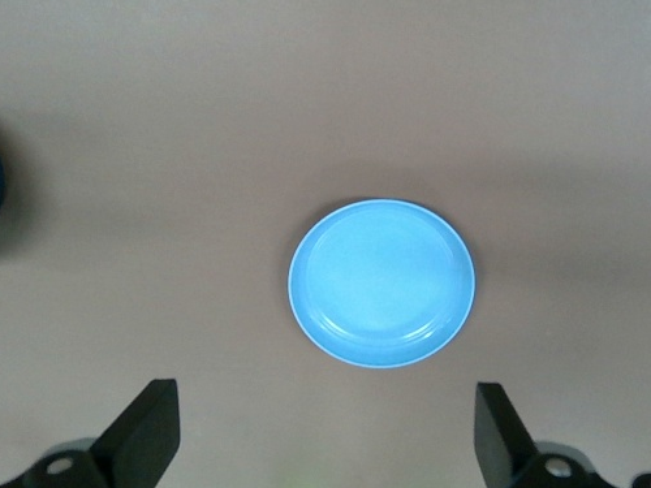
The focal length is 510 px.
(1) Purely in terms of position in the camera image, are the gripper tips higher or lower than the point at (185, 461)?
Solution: higher
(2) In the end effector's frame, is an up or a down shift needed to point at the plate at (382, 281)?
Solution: down
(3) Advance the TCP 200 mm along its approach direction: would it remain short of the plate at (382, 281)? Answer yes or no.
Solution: yes
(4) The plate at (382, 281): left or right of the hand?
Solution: right
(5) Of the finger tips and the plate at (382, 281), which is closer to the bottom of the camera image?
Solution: the finger tips
